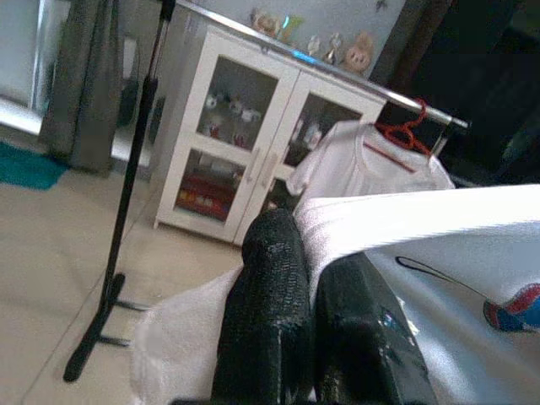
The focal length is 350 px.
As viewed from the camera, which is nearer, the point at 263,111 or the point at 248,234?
the point at 248,234

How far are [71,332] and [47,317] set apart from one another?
80 mm

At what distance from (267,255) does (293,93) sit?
1.271 m

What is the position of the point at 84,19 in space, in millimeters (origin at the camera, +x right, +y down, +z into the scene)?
(-722, -697, 1293)

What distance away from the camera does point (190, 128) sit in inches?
50.64

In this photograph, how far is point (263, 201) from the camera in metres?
1.429

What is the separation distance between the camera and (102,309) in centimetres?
95.6

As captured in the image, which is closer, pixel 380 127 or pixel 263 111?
pixel 380 127

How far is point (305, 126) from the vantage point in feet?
4.439

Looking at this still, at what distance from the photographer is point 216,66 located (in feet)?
4.036

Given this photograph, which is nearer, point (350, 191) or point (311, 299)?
point (311, 299)

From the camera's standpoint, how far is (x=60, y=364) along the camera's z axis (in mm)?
862

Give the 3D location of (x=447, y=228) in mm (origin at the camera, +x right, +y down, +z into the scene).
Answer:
(38, 6, 75)

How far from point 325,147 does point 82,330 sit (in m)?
0.841

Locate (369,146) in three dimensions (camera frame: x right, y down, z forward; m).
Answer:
(0.246, -0.146, 0.884)

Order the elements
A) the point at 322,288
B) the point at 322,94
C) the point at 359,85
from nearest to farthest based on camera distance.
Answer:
the point at 322,288 → the point at 359,85 → the point at 322,94

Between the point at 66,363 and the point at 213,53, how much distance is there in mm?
1033

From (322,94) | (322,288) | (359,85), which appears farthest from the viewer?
(322,94)

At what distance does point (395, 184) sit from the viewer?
84.7 centimetres

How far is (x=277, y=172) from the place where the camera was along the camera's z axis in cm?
138.4

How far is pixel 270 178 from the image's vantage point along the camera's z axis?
138.5 centimetres

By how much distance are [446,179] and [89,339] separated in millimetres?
984
